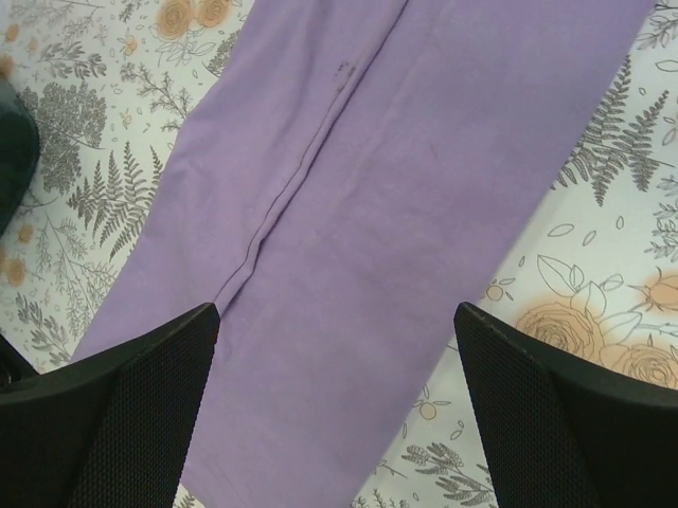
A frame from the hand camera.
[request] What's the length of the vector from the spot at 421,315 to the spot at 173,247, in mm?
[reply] 191
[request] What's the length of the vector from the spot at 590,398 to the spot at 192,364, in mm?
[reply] 102
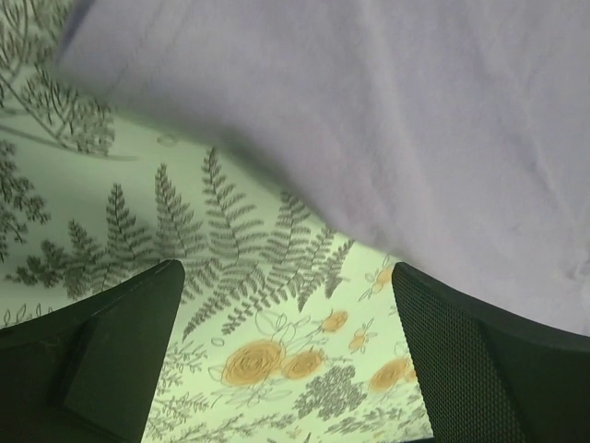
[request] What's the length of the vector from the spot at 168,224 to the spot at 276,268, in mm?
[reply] 61
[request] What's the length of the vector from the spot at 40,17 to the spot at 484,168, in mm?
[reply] 218
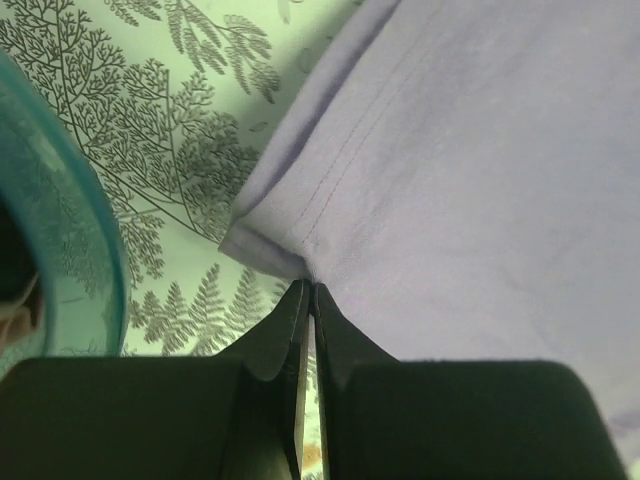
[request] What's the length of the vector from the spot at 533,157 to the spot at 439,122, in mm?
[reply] 67
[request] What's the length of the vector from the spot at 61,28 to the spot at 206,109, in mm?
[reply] 52
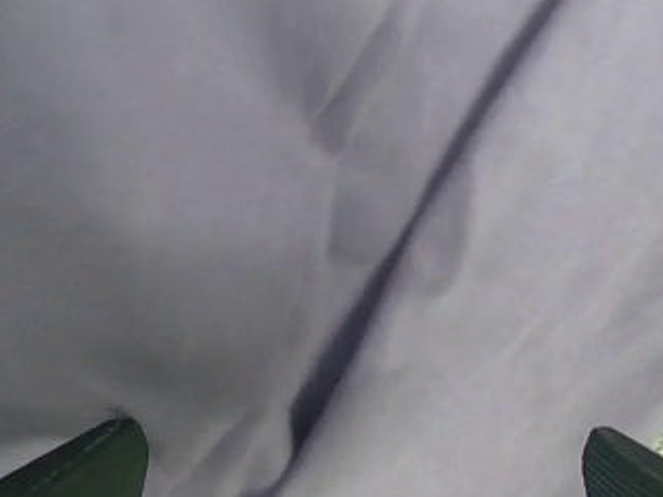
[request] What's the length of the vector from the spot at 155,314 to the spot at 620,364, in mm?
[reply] 129
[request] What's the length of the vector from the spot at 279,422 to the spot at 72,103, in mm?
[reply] 85
